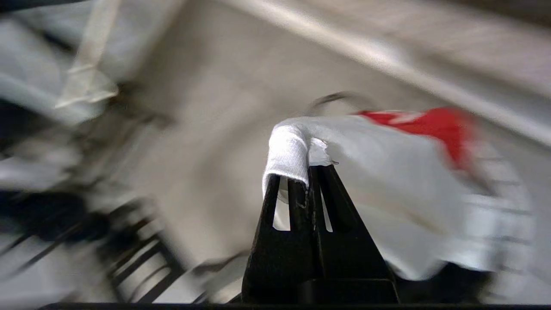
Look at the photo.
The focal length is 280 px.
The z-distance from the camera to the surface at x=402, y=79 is 825 mm.
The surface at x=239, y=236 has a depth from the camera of 992 mm.
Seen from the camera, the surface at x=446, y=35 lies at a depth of 544 mm.
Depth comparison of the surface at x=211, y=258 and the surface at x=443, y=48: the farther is the surface at x=211, y=258.
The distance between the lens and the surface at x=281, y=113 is 1029 mm.
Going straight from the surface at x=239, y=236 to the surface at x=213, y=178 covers 256 mm.
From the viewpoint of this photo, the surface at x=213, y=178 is 1108 mm away.
